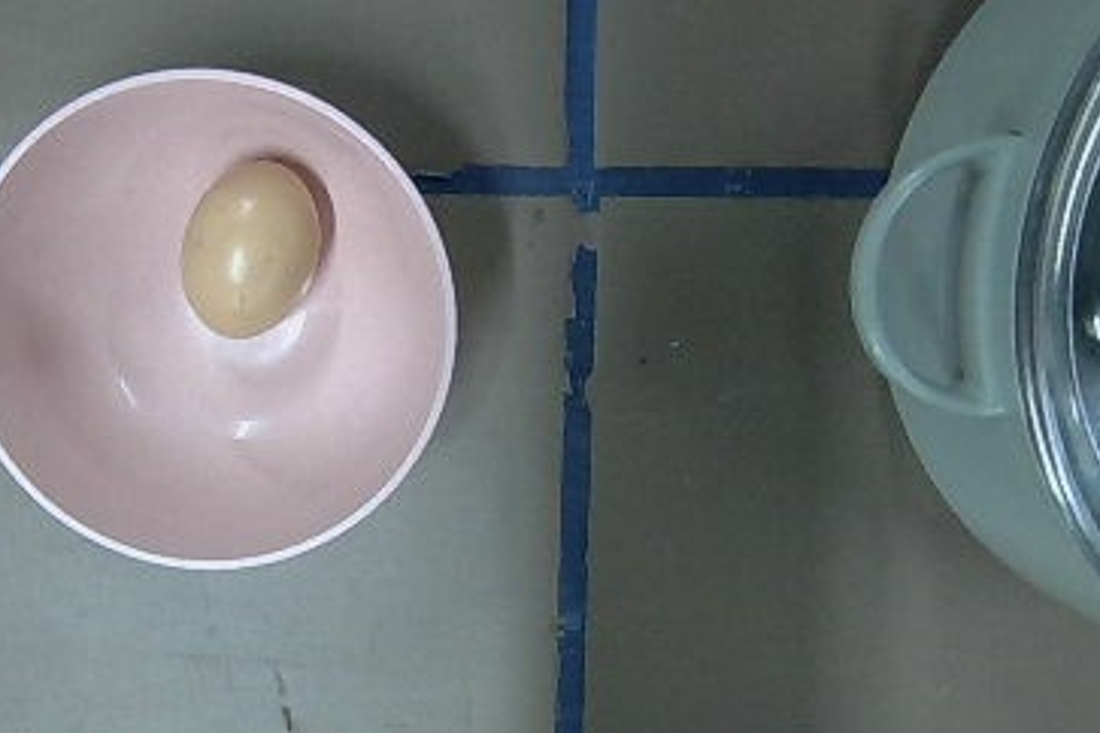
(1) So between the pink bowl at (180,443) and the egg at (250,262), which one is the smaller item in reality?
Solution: the egg
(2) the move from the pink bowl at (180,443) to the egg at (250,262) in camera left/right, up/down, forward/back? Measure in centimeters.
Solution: right by 2.8 centimeters, then up by 5.8 centimeters, then back by 3.2 centimeters
